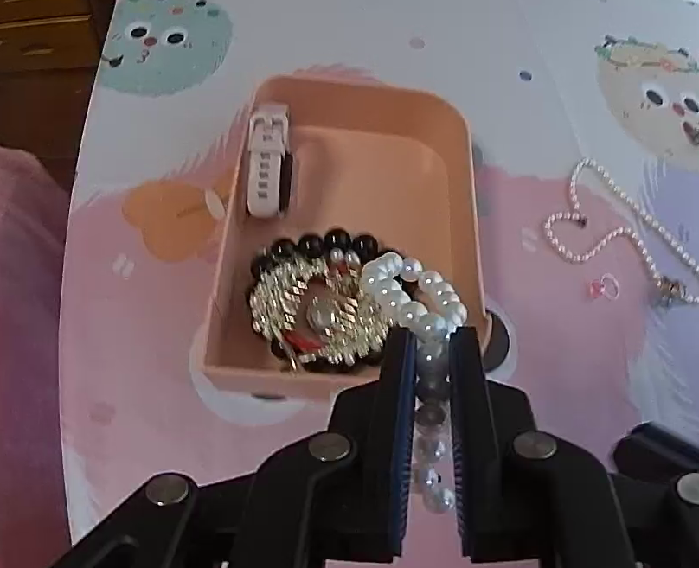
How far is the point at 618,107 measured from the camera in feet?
1.269

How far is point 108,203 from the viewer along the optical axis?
0.312 m

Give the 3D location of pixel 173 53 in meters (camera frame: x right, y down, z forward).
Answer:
(-0.140, -0.168, 0.362)

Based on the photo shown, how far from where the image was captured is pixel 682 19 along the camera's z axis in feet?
1.512

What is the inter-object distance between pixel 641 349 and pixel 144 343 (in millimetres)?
301

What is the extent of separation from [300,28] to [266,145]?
169mm

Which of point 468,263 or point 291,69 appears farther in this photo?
point 291,69

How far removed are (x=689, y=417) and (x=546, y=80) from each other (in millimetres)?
285

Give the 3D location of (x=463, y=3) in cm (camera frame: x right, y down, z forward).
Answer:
(9.6, -24.7, 41.5)

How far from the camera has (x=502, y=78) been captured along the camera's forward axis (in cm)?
38.3

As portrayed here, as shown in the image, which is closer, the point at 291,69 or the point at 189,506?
the point at 189,506

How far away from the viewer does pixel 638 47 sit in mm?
425

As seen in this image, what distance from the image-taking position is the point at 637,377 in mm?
296

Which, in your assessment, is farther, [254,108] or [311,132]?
[311,132]

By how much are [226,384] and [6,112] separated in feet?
4.025

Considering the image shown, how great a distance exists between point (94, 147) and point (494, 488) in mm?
339

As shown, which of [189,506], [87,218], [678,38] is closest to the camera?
[189,506]

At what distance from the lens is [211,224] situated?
0.313 m

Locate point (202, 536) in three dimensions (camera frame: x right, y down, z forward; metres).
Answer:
(-0.024, 0.041, 0.076)

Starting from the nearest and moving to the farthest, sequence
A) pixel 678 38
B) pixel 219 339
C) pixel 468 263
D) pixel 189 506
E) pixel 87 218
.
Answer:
pixel 189 506 → pixel 219 339 → pixel 468 263 → pixel 87 218 → pixel 678 38

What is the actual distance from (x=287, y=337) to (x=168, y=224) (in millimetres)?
114

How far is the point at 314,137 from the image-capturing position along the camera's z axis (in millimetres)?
341

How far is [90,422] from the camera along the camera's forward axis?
10.34 inches
